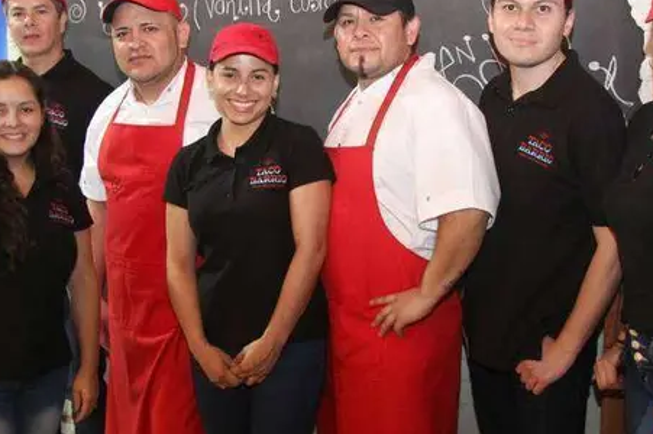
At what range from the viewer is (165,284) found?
246 centimetres

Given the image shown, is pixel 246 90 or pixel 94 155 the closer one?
pixel 246 90

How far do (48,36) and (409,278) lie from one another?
1.61 meters

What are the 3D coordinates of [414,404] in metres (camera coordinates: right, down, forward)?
(0.23, 0.48, 2.13)

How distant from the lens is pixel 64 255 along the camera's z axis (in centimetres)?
214

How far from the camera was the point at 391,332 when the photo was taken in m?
2.10

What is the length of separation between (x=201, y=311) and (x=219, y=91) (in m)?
0.59

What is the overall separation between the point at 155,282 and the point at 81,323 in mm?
233

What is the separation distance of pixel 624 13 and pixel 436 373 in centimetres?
123

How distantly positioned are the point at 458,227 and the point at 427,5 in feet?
3.22

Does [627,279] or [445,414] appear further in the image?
[445,414]

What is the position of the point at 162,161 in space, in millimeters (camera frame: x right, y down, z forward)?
(-483, -166, 2448)

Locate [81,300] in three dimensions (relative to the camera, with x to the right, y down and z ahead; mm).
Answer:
(-682, 231, 2340)

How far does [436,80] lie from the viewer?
2.11 metres

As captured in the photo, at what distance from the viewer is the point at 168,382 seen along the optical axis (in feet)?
8.11

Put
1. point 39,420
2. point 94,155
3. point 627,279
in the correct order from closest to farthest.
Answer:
1. point 627,279
2. point 39,420
3. point 94,155

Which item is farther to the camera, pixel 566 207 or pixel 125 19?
pixel 125 19

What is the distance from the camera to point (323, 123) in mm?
2839

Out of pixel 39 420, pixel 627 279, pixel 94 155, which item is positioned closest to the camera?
pixel 627 279

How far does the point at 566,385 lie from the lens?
202 cm

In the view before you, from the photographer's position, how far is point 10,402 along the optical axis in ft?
6.79

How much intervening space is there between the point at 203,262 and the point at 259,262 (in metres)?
0.22

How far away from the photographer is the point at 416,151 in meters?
2.03
